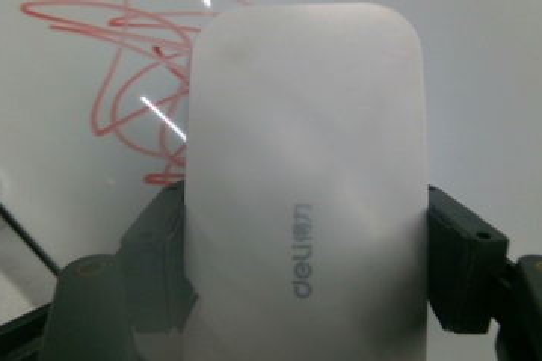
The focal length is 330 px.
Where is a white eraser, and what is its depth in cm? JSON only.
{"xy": [305, 177], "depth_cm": 7.7}
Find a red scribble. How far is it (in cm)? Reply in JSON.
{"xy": [166, 52], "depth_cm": 11.3}
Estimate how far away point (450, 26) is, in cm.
12.1
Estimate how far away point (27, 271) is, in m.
0.130
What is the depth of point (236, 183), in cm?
7.8
